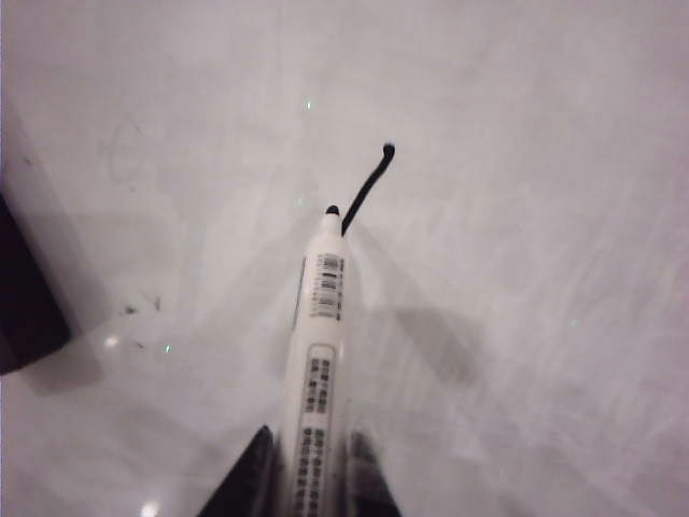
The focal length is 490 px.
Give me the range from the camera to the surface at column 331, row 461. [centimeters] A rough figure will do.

9cm

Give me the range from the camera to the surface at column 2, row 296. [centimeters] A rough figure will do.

20cm

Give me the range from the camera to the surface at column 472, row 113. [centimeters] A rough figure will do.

16cm

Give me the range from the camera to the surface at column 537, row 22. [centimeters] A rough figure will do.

14cm

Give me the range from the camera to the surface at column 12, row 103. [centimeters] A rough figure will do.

20cm

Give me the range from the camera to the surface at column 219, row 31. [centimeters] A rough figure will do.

17cm

